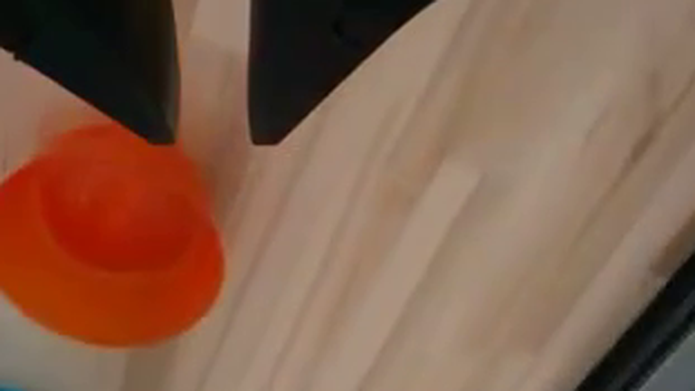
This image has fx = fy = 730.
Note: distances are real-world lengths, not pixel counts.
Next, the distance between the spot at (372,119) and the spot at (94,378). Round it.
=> 26 cm
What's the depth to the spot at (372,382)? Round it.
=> 48 cm
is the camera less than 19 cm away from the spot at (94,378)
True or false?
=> false
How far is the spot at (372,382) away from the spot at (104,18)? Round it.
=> 43 cm
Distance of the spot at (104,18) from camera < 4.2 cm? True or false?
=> false
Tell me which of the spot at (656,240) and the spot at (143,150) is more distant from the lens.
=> the spot at (656,240)
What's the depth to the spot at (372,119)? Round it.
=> 37 cm
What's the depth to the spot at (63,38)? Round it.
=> 7 cm
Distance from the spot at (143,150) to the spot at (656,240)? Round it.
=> 29 cm
